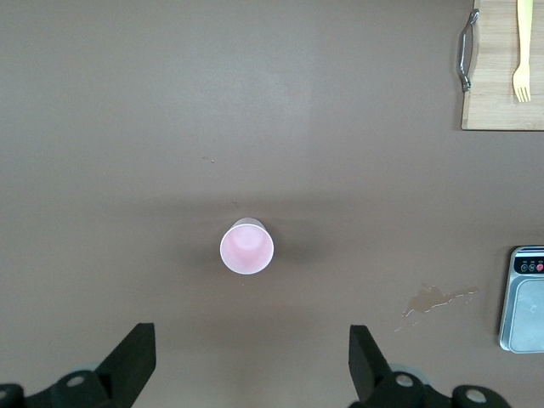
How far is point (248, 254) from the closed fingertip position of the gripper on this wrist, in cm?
37.9

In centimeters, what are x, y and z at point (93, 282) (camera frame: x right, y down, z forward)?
(-30.7, 12.7, 55.6)

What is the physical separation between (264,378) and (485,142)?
57.2 centimetres

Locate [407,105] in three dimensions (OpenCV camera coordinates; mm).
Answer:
(213, -163, 524)

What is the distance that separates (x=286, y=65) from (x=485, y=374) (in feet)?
2.264

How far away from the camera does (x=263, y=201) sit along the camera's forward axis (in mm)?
544

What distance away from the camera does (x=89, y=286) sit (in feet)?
1.825

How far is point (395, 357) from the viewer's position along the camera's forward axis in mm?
623

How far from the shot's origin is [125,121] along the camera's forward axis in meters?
0.503

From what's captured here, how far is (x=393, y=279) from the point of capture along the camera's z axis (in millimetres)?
588

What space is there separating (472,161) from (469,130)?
0.053 m

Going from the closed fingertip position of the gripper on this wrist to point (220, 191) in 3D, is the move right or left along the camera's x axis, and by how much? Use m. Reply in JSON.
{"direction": "left", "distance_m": 0.077}

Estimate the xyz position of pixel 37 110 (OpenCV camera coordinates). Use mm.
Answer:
(-357, -146, 493)

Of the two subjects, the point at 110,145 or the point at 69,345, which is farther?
the point at 69,345

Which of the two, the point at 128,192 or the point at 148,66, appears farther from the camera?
the point at 128,192

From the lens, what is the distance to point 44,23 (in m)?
0.469

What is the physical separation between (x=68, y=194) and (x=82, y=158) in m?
0.063

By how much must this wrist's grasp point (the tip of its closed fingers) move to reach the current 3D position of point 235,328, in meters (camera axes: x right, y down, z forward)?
(-0.061, 0.155, 0.426)

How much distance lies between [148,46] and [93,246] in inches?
12.91

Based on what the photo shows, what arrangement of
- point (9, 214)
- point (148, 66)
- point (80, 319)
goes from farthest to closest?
point (80, 319) > point (9, 214) > point (148, 66)

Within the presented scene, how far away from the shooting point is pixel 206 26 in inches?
18.99

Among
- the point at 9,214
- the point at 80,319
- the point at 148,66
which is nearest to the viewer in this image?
the point at 148,66

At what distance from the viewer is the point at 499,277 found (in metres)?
0.600

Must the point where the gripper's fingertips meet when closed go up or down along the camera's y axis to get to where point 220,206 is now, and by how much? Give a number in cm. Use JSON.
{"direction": "up", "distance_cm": 6.5}

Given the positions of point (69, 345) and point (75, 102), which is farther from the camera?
point (69, 345)

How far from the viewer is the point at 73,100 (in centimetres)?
49.2

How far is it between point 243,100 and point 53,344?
53.5cm
